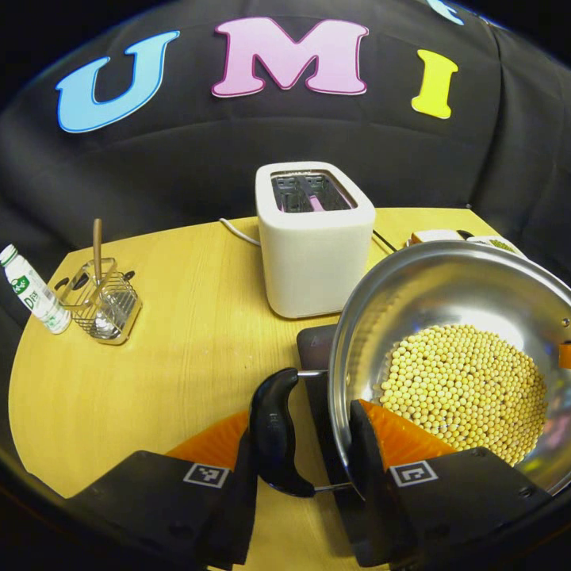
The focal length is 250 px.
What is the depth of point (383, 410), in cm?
11.8
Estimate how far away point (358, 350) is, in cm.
16.4
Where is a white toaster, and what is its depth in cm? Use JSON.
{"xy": [300, 286], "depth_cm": 28.8}
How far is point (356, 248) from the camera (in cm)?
26.1
